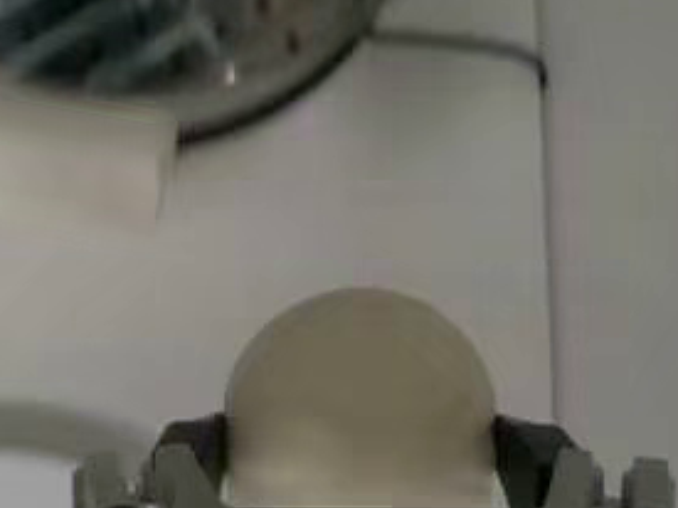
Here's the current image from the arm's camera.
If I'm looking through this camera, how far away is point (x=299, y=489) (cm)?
21.3 cm.

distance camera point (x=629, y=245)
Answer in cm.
57.3 cm.

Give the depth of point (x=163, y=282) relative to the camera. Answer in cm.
47.5 cm.

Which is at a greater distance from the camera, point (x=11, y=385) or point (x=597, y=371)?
Point (x=597, y=371).

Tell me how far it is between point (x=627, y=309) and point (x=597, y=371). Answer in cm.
5.0 cm.

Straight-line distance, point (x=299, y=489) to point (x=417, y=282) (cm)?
32.3 cm.

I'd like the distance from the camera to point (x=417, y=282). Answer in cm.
52.6 cm.

